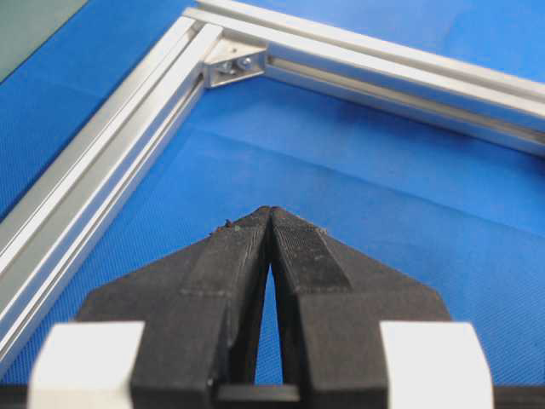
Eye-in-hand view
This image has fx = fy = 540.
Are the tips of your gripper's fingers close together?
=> Yes, they are.
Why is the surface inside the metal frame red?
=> The surface inside the frame is blue, not red.
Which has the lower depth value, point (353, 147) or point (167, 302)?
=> Point (167, 302)
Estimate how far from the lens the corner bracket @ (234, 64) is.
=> 30.7 cm
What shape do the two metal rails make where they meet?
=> They meet in an L-shaped corner.
